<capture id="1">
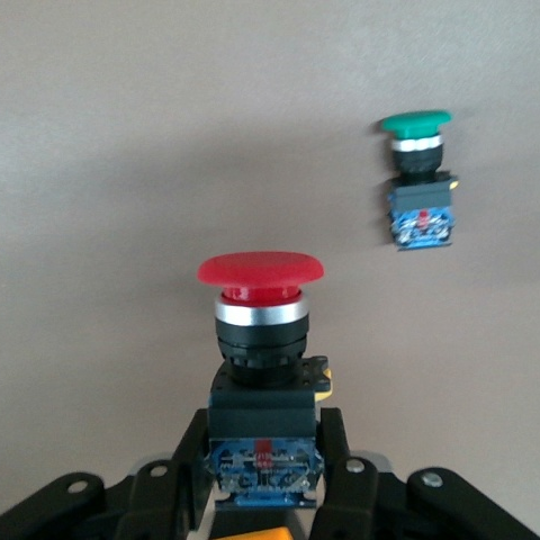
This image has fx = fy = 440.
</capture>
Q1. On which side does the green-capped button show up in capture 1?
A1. Right.

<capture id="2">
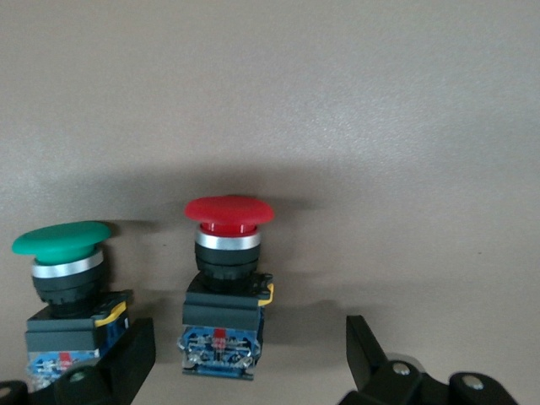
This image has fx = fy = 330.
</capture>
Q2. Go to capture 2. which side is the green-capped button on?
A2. Left.

